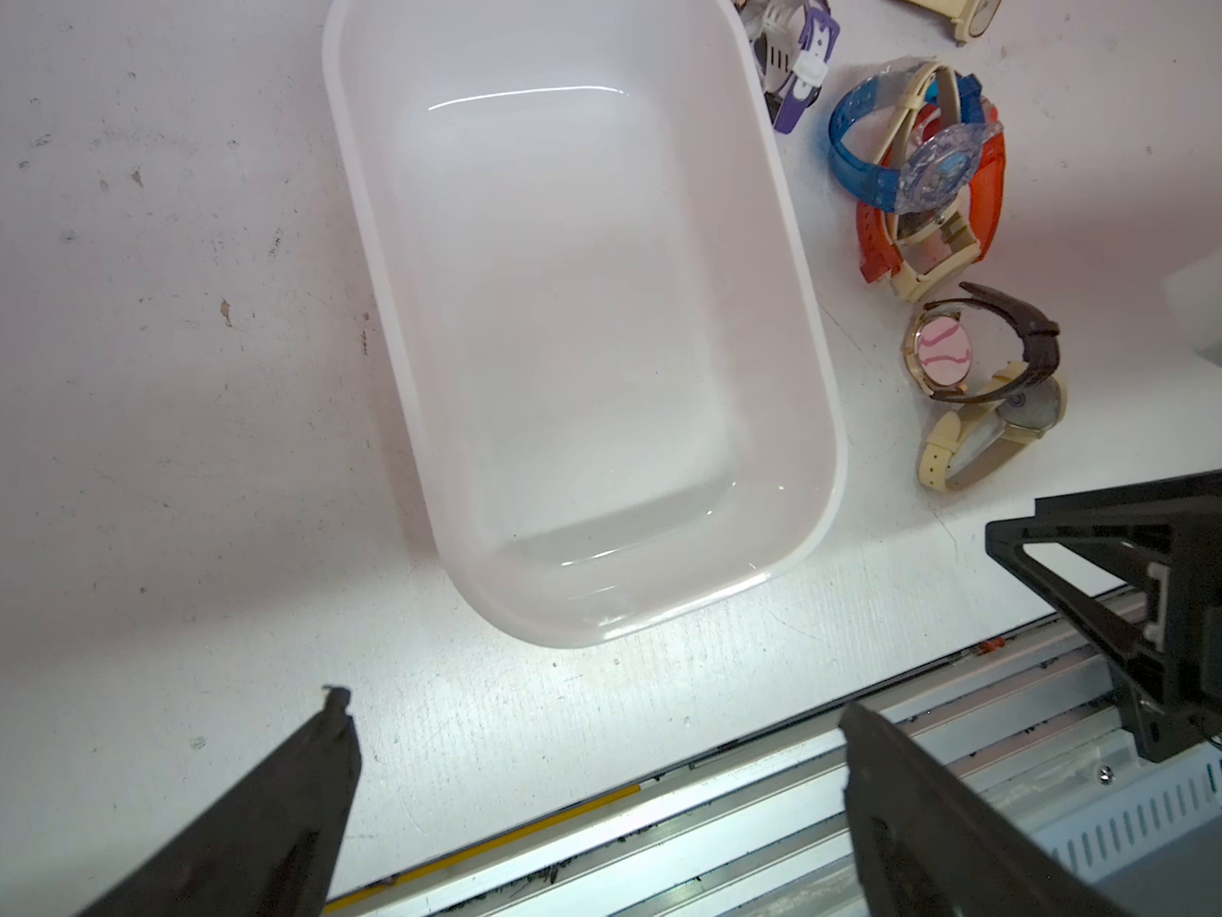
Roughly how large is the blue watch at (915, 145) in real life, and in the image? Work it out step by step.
Physical size ≈ 7.7 cm
Endpoints: (880, 75), (945, 204)
Apparent size = sqrt((945 - 880)^2 + (204 - 75)^2) = 144 px
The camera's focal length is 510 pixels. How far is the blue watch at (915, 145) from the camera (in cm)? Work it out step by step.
Distance = focal length * physical size / apparent size = 510 * 7.7 / 144 = 27.3 cm
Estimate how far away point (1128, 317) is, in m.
0.33
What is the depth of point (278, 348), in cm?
22.2
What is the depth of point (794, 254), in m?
0.21
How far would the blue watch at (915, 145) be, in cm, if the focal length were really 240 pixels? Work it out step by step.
Distance = focal length * physical size / apparent size = 240 * 7.7 / 144 = 12.8 cm
